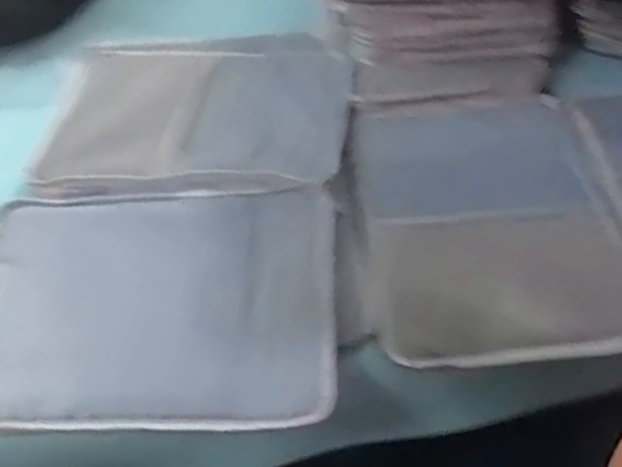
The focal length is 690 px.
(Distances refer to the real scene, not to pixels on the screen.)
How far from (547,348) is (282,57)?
43.6cm

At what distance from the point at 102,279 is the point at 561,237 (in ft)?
1.339

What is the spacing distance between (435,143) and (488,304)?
0.185 meters

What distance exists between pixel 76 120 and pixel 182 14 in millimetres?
304

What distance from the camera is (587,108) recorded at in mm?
722

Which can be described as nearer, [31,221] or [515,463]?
[31,221]

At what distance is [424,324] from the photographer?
1.855 ft

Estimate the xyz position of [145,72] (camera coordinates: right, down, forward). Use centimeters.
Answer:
(-18.2, -17.8, 76.5)

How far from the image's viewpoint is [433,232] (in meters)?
0.623

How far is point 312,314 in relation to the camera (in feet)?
1.902

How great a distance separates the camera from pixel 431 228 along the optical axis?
625 millimetres

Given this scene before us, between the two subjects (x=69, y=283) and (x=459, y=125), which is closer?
(x=69, y=283)

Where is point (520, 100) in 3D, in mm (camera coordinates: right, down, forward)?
(223, -141, 728)

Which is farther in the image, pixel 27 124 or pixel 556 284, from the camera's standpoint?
pixel 27 124

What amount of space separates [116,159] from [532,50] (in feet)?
1.512

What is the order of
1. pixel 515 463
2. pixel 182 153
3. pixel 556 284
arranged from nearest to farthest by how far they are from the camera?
pixel 556 284, pixel 182 153, pixel 515 463

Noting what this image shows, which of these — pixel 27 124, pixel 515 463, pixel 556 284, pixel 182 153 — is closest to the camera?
pixel 556 284

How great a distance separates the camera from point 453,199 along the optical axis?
0.640 meters

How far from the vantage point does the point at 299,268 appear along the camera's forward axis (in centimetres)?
60.2

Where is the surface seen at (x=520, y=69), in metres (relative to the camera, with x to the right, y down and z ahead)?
(0.232, -0.182, 0.758)

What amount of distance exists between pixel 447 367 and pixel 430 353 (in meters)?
0.018

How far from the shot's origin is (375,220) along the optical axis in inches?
25.03

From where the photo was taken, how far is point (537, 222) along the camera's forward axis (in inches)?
24.60
